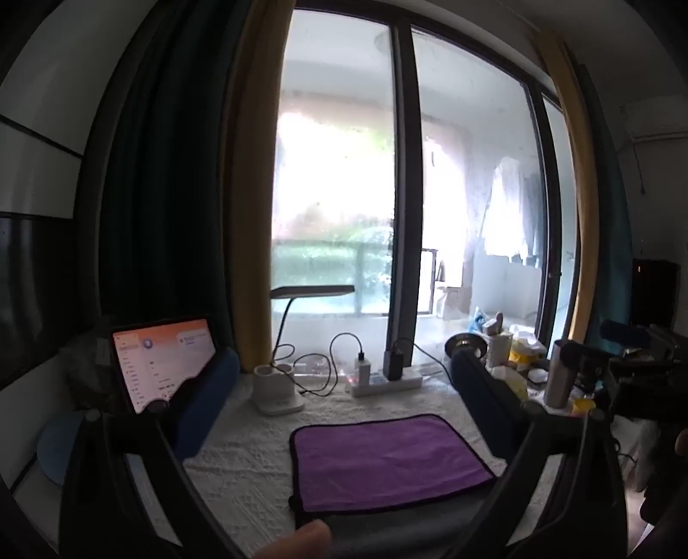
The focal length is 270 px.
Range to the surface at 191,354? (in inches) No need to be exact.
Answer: About 18in.
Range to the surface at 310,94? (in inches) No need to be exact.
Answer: About 27in.
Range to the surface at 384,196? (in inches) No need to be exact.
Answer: About 31in.
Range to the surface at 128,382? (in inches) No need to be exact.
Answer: About 13in.
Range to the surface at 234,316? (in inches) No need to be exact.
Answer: About 22in.
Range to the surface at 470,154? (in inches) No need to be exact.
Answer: About 32in.
